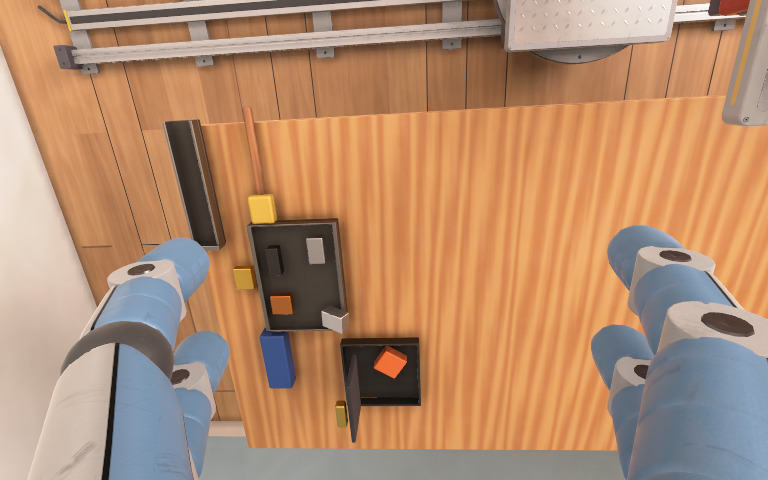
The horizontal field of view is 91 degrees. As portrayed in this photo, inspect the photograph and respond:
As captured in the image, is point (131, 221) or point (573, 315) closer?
point (573, 315)

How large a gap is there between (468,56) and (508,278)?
0.860m

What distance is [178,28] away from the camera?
4.114 ft

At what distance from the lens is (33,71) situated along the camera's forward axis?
4.357ft

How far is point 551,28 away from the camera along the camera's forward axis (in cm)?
95.2

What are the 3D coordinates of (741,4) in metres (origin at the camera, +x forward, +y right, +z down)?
(0.464, 0.439, -0.289)

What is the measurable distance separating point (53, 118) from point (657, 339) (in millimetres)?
1876

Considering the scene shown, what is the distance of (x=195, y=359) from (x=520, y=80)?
4.471ft

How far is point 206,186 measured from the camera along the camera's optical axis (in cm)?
64.2

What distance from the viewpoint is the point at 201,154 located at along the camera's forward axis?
630mm

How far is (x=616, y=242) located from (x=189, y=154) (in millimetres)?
678

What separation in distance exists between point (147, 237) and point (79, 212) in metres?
0.277

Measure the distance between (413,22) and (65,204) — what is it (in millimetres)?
1496

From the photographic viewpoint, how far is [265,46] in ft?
4.010

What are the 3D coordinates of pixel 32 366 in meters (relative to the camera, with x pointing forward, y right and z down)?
(1.376, -1.279, 0.460)

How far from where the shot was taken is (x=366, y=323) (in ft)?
2.468

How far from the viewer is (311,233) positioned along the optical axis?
0.678 m

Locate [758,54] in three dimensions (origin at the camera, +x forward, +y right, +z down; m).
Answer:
(0.360, 0.357, -0.177)

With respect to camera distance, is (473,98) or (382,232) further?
(473,98)

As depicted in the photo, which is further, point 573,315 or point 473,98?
point 473,98

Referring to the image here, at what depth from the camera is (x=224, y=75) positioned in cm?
129.8

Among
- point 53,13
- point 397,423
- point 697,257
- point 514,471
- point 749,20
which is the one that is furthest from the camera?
point 514,471

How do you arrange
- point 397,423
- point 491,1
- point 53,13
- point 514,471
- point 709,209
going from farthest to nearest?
1. point 514,471
2. point 53,13
3. point 491,1
4. point 397,423
5. point 709,209
